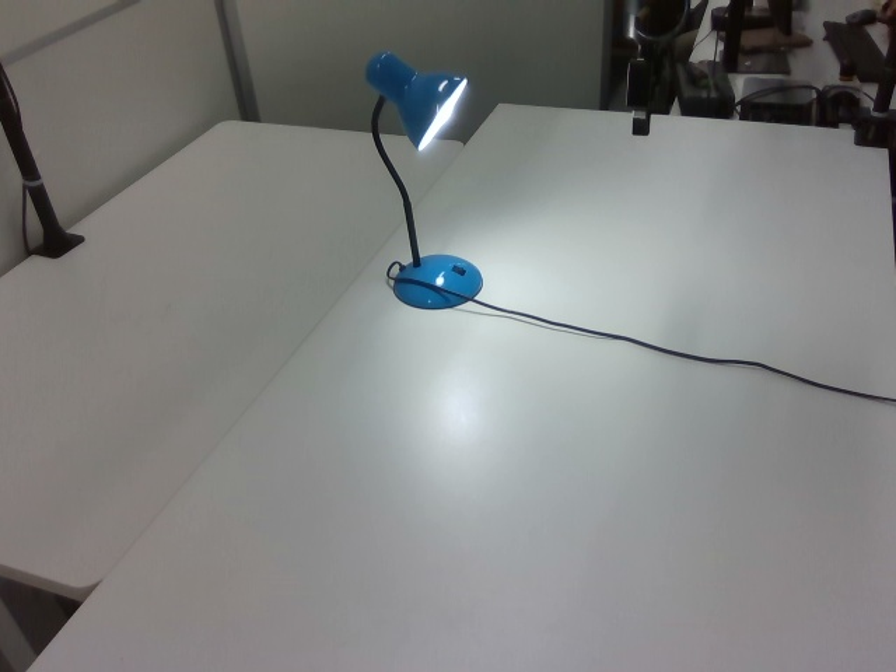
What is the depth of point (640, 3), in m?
1.048
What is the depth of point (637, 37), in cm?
104.8
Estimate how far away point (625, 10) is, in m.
1.052
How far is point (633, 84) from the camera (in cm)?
104.9
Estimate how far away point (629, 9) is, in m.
1.040
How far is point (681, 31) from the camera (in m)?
1.050
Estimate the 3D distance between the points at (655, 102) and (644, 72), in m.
0.140
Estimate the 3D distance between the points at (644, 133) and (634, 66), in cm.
9.3
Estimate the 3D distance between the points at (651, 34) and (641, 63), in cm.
4.0
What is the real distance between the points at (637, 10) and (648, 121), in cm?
13.6
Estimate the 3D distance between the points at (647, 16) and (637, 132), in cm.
14.2
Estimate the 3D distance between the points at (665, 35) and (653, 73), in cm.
4.9
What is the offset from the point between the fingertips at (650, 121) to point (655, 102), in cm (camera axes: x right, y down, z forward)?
1.4, -3.2, 2.7
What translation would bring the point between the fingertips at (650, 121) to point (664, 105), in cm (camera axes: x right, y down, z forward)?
2.5, -2.7, 2.4
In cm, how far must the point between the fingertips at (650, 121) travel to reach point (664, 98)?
4.6
